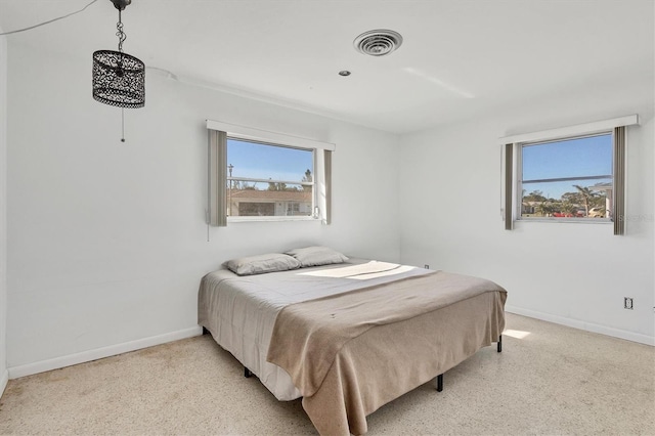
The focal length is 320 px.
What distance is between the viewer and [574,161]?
3410 millimetres

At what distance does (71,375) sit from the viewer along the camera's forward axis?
236 cm

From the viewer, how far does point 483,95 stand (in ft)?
11.0

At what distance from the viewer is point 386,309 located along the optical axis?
6.56ft

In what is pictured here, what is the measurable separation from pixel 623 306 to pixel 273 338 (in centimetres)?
336

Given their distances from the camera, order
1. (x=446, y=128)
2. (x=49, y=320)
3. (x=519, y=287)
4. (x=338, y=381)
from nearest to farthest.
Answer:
(x=338, y=381) → (x=49, y=320) → (x=519, y=287) → (x=446, y=128)

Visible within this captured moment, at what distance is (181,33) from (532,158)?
3.77m

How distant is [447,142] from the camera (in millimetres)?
4406

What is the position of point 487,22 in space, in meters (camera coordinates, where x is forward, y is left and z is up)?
(2.07, -1.04, 1.27)

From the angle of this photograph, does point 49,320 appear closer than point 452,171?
Yes

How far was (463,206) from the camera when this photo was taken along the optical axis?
4262 mm

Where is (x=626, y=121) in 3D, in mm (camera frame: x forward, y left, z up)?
(2934, -2757, 891)

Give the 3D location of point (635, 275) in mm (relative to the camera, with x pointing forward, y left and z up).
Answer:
(2990, -2887, -543)

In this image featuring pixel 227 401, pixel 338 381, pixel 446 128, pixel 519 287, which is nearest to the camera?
pixel 338 381

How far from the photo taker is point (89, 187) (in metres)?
2.58

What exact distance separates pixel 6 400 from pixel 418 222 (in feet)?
14.9

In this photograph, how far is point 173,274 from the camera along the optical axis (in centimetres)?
298

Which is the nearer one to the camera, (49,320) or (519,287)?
(49,320)

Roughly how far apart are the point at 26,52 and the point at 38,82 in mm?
211

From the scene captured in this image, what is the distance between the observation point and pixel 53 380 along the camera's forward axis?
2.29 metres

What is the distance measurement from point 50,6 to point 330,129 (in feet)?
9.20

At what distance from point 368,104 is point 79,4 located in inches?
104

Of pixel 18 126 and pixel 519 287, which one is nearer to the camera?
pixel 18 126
